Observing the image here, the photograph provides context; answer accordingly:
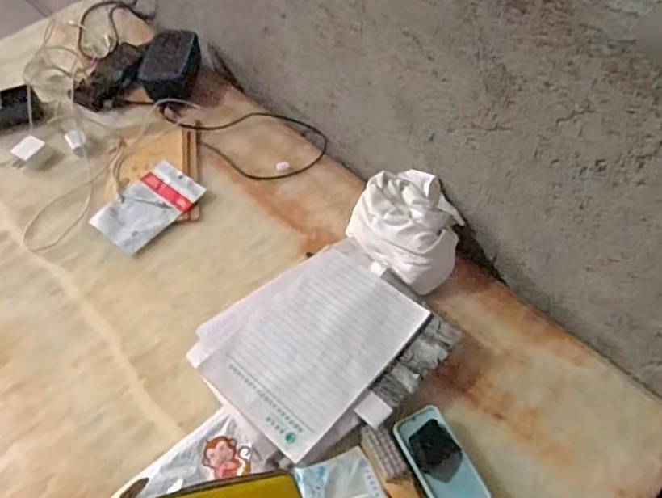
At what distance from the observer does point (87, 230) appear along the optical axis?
0.941m

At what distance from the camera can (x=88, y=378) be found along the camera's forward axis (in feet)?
2.612

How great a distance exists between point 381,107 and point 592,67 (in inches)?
13.97

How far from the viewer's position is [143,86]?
110.5 cm

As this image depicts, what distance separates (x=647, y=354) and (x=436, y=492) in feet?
1.046

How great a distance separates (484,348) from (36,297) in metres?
0.675

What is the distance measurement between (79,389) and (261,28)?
635 mm

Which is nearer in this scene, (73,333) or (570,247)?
(570,247)

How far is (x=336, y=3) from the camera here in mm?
777

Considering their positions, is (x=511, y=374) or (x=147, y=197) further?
(x=147, y=197)

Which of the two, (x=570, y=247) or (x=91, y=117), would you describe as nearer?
(x=570, y=247)

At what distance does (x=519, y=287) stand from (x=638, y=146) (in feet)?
1.017

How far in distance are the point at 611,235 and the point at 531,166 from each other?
0.119 m

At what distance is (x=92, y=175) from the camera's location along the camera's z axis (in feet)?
3.312

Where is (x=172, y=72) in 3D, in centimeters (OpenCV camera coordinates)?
(-30.6, -34.1, 110.7)

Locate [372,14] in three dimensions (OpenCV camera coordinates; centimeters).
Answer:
(5.4, -30.4, 74.5)

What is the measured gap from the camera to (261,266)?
0.886m

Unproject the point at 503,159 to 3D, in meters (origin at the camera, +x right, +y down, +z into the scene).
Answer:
(0.214, -0.111, 0.712)

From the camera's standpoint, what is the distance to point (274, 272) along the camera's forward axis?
0.877 m

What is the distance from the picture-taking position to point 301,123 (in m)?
1.066

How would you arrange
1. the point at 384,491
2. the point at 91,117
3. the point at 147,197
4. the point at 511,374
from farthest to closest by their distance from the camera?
the point at 91,117
the point at 147,197
the point at 511,374
the point at 384,491

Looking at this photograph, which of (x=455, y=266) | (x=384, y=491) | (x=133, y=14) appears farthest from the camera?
(x=133, y=14)

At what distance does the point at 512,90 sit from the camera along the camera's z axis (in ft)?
2.087
